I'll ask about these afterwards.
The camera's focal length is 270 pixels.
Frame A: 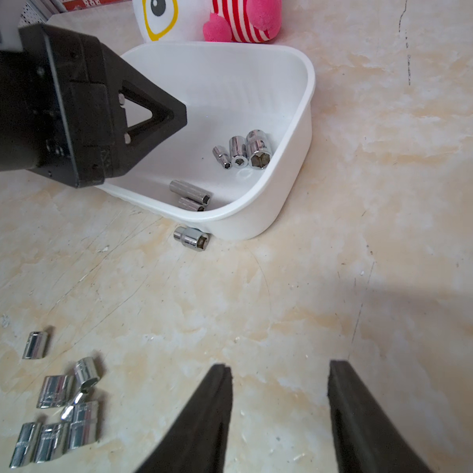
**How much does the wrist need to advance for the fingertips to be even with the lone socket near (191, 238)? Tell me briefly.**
14.6 cm along the approach axis.

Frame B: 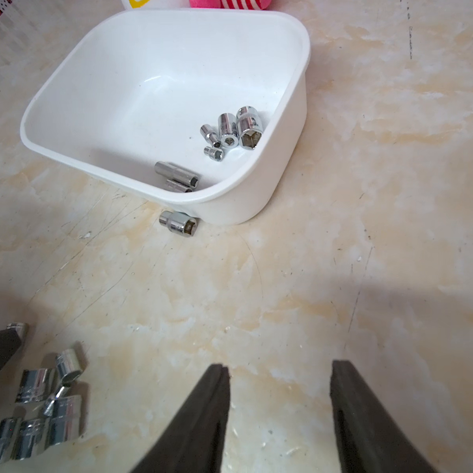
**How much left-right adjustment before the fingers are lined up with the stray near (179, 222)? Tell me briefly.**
Best guess: 8.2 cm left.

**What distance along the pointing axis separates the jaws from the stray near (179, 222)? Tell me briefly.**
Around 13.8 cm forward.

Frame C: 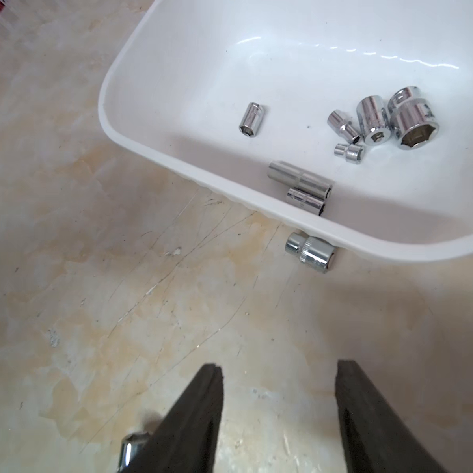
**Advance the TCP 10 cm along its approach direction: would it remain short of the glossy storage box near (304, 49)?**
yes

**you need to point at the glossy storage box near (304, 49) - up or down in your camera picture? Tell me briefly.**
Up, as the camera sees it.

